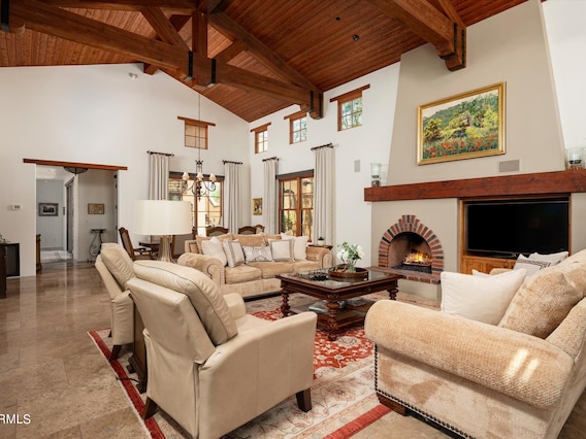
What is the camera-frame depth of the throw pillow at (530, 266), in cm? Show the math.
Edge pixels: (517, 257), (549, 266)
Real span across the view ~ 32.4 cm
Span in pixels = sqrt((549 - 517)**2 + (266 - 257)**2) = 33 px
Focal length ~ 340 px
Depth = focal length * real span / span in pixels = 340 * 32.4 / 33 = 333.8 cm
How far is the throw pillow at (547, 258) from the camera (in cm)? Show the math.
Edge pixels: (529, 258), (567, 256)
Real span across the view ~ 38.0 cm
Span in pixels = sqrt((567 - 529)**2 + (258 - 256)**2) = 38 px
Depth = focal length * real span / span in pixels = 340 * 38.0 / 38 = 340.0 cm
